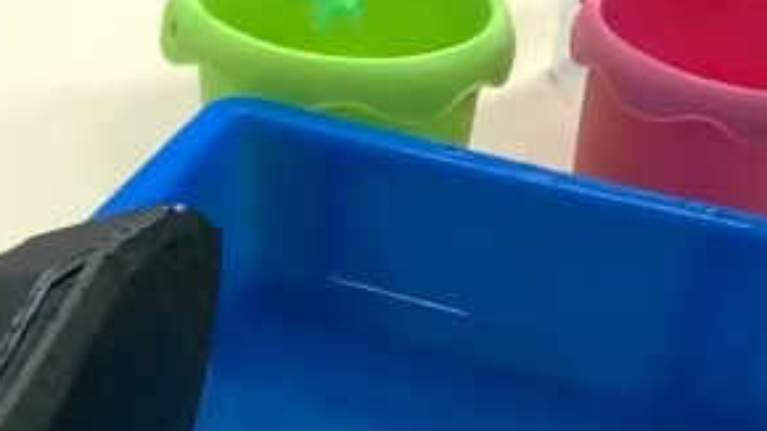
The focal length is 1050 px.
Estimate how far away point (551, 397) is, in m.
0.319
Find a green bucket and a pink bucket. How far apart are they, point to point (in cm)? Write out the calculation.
Green bucket: at (405, 67), depth ≈ 32.8 cm
Pink bucket: at (723, 138), depth ≈ 35.5 cm
Difference across the image ≈ 10.6 cm
Depth difference = 35.5 - 32.8 = 2.7 cm
Distance = √(difference across the image² + depth difference²) = √(10.6² + 2.7²) = 10.9 cm
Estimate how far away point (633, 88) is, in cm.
36.9
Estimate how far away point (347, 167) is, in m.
0.315
